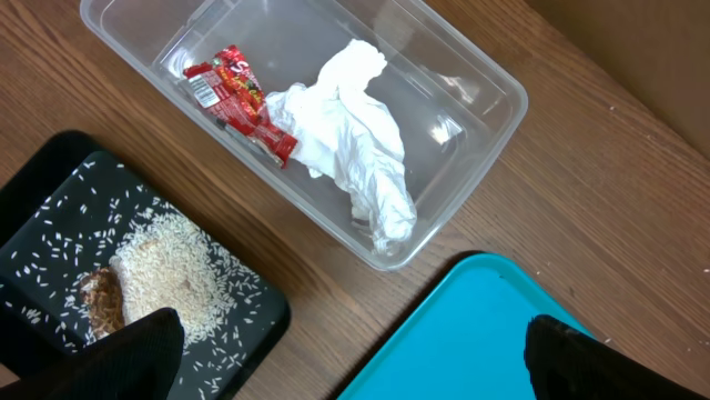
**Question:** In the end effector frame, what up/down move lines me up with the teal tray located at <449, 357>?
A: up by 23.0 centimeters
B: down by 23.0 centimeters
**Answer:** B: down by 23.0 centimeters

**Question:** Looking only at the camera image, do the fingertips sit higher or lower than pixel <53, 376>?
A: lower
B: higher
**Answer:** B: higher

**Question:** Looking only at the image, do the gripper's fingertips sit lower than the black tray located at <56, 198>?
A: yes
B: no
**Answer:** A: yes

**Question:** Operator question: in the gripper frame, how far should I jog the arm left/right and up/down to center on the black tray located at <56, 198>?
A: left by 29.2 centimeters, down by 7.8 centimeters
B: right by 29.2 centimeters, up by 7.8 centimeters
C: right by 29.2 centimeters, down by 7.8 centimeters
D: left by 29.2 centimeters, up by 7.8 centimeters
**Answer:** A: left by 29.2 centimeters, down by 7.8 centimeters

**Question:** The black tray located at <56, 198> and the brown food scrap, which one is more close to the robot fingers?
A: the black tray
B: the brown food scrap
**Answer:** B: the brown food scrap

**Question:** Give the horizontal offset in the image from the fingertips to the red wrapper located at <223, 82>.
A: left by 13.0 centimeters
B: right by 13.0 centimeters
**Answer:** A: left by 13.0 centimeters

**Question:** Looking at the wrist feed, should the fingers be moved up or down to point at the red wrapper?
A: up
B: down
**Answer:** A: up

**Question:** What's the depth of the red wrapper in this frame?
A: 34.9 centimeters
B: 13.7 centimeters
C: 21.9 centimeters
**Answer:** A: 34.9 centimeters

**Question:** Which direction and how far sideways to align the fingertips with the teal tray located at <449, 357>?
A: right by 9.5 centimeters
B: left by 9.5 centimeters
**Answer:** A: right by 9.5 centimeters

